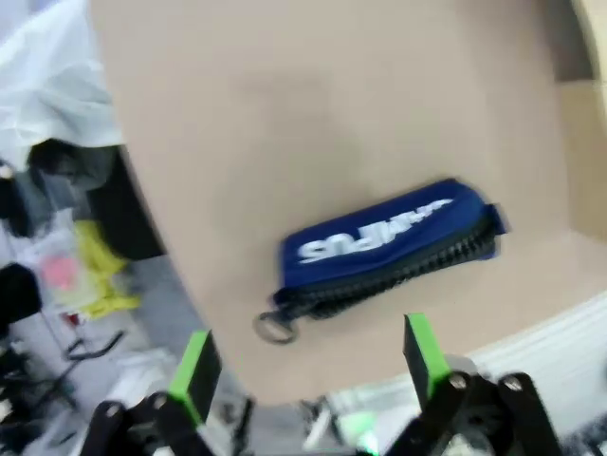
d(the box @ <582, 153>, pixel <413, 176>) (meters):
0.204
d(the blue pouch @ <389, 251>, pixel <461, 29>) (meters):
0.248
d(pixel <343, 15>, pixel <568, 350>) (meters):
0.758
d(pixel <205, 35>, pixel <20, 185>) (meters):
1.208
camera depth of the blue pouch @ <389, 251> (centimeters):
27.6
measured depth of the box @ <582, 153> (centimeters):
28.2
